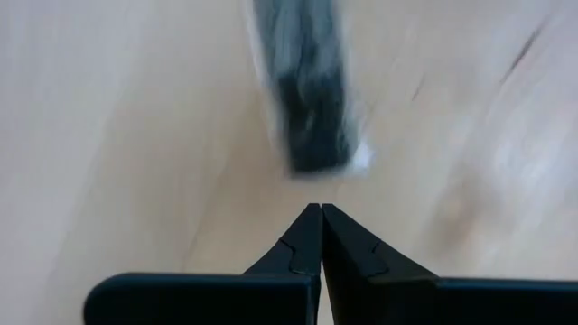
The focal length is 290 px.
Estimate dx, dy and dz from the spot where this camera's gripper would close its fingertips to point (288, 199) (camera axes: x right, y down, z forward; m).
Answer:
(-0.011, -0.005, 0.013)

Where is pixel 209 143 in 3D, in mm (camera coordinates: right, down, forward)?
(-32, -8, 113)

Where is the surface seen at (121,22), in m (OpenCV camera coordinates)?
(-0.059, -0.050, 0.100)

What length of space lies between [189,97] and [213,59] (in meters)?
0.017

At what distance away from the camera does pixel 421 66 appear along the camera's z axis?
119mm

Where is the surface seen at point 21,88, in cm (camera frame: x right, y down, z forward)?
(-9.4, -2.6, 10.0)

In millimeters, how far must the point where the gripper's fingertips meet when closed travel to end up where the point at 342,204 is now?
21

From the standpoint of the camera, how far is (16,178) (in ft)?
0.347

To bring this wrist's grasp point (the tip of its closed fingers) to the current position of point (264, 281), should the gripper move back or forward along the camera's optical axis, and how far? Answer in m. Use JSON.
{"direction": "back", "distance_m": 0.075}

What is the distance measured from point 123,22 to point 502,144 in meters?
0.163

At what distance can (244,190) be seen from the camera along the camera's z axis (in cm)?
11.9

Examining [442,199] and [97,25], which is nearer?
[97,25]

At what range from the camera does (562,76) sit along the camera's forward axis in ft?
0.422

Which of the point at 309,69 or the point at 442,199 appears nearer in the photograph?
the point at 309,69

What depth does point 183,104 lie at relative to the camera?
0.109m

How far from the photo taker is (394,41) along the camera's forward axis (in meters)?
0.115

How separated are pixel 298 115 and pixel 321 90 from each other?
0.52 inches

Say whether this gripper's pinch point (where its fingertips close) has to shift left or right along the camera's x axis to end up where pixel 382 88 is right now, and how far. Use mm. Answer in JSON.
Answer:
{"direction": "right", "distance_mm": 27}

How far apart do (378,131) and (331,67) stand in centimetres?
3.3

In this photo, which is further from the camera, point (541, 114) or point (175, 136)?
point (541, 114)

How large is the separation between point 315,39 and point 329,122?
0.105 feet

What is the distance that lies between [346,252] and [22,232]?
0.401ft

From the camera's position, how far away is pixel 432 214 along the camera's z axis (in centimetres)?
13.4

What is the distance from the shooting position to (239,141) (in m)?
0.115

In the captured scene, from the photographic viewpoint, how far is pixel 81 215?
0.112m
